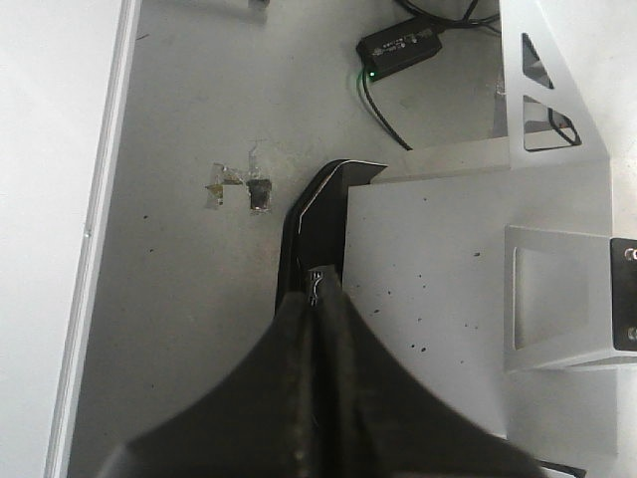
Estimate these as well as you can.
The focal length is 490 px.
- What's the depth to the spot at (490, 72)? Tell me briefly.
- The spot at (490, 72) sits about 1.247 metres away.
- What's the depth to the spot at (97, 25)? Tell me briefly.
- 0.342 metres from the camera.
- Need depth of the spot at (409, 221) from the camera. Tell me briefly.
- 0.722 metres from the camera.
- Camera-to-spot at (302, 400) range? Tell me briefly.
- Roughly 0.073 metres from the viewpoint.
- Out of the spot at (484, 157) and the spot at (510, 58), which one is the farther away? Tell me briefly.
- The spot at (484, 157) lies farther out.
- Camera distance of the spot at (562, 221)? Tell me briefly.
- About 0.495 metres.
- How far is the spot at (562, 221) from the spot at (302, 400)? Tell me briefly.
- About 0.489 metres.
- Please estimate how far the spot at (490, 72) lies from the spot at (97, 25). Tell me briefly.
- About 1.105 metres.
